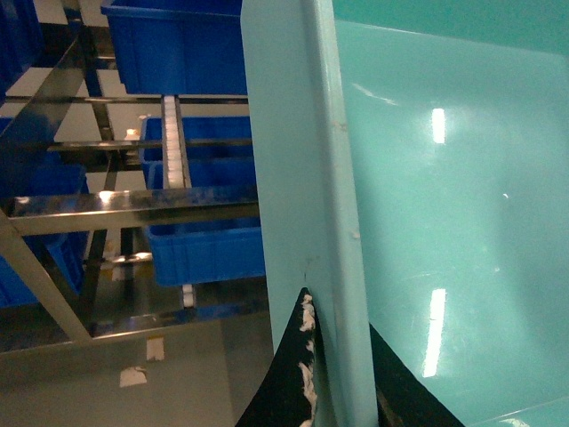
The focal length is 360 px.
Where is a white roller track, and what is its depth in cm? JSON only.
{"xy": [173, 142], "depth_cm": 62.4}
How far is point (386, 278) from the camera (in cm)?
17.5
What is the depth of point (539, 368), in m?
0.195
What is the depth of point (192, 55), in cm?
72.1
